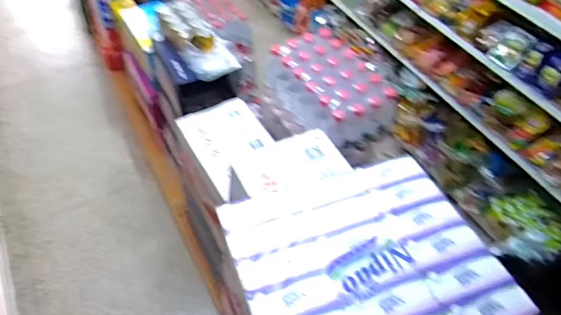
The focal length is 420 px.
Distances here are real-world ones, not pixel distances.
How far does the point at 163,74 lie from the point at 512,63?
1.50m

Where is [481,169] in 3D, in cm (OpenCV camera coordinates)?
(98.8, 5.8, 213.3)

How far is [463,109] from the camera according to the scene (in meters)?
2.17

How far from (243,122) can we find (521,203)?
137.8 cm

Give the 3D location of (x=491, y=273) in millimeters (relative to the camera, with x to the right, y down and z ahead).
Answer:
(346, 191, 719)

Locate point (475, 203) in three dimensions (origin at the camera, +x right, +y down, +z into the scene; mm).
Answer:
(950, 223, 2118)

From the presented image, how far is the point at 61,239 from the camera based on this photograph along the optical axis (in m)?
1.87

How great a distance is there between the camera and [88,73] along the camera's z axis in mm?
2571

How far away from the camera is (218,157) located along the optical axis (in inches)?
54.60

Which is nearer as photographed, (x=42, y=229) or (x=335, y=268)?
(x=335, y=268)

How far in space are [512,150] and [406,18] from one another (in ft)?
3.16

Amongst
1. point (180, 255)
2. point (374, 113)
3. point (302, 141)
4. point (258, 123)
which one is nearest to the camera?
point (302, 141)

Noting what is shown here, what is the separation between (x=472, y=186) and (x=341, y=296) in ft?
5.45

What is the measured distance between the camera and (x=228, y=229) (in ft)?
2.46

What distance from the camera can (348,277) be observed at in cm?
70.7

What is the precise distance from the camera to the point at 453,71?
2.20 m

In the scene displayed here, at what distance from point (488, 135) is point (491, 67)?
1.068 feet

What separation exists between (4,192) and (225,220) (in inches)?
66.15

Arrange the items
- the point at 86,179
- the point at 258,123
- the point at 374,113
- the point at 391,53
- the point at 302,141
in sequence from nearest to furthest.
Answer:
the point at 302,141
the point at 374,113
the point at 258,123
the point at 86,179
the point at 391,53

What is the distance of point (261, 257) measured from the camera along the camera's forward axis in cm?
72.1

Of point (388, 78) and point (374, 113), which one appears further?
point (388, 78)

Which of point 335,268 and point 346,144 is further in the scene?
point 346,144

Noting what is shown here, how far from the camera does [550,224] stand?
1942 millimetres
